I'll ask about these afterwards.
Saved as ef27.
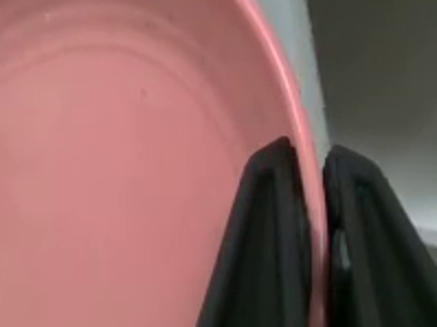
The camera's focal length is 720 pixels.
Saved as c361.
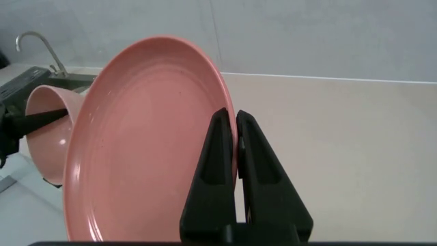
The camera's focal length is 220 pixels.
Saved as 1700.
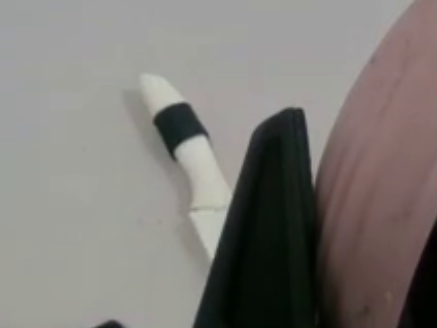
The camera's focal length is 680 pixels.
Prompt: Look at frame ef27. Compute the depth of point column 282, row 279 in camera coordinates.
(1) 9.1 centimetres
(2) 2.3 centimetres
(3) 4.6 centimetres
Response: 1

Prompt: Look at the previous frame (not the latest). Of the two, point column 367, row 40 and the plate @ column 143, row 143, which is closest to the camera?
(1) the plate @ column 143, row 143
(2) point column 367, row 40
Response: 1

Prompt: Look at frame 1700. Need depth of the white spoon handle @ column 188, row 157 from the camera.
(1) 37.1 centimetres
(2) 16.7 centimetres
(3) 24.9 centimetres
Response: 1

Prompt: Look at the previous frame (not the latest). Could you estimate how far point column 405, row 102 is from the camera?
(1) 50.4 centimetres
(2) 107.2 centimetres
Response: 1

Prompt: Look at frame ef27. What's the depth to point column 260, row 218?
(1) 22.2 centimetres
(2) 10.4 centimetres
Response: 2

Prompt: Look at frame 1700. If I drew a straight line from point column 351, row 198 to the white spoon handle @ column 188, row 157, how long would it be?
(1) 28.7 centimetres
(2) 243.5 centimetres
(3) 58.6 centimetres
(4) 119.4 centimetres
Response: 1

